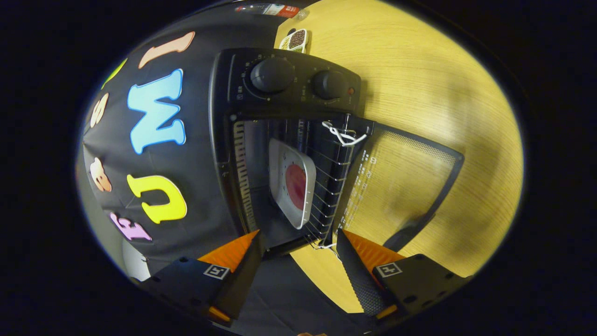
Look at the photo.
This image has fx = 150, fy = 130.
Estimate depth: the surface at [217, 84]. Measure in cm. 8.8 cm
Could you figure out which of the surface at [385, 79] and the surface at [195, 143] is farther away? the surface at [195, 143]
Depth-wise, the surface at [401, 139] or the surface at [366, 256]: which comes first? the surface at [366, 256]
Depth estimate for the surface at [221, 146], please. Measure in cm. 11.9 cm
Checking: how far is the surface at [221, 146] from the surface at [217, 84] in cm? 6.5 cm
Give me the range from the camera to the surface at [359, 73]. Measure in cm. 18.7 cm
